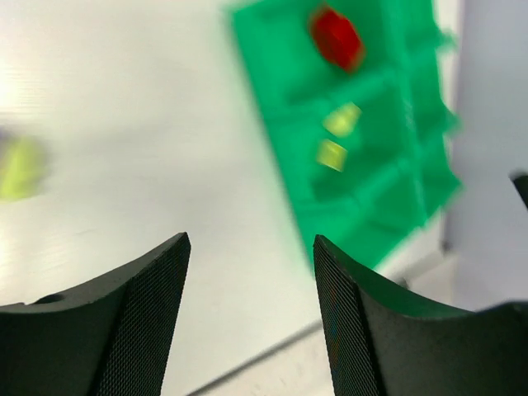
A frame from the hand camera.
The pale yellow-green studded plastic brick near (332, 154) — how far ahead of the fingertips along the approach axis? 10.2 in.
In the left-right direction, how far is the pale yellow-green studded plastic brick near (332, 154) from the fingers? 4.0 in to the right.
